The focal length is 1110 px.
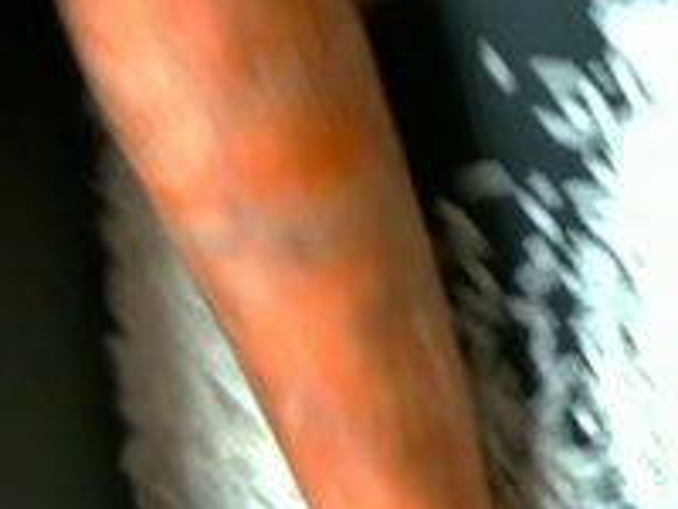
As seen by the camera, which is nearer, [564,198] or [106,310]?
[564,198]

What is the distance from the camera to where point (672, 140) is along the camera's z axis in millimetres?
135

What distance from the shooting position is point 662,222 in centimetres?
13.9

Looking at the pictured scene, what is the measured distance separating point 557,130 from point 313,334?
0.130ft

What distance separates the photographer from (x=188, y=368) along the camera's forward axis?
16.4 centimetres

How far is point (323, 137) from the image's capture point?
125 millimetres

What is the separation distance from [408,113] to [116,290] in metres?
0.048

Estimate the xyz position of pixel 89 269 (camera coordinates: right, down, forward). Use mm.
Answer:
(-32, 2, 161)

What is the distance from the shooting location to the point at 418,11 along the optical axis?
5.39 inches

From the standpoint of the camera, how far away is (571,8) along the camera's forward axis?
0.132 meters

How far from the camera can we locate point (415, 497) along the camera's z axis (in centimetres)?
13.5

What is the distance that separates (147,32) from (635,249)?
6.5 cm

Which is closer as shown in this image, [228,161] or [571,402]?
[228,161]

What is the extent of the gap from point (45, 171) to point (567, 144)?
0.066 metres

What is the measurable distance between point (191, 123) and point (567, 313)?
0.182 feet

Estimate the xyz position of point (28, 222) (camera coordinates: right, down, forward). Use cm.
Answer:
(-3.7, -0.4, 15.4)

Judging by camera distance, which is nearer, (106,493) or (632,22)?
(632,22)

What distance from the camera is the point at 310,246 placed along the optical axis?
0.127 meters

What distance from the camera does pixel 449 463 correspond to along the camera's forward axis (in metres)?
0.137

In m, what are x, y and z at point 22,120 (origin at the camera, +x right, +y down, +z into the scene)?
(-0.038, -0.017, 0.150)

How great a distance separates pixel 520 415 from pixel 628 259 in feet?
0.093
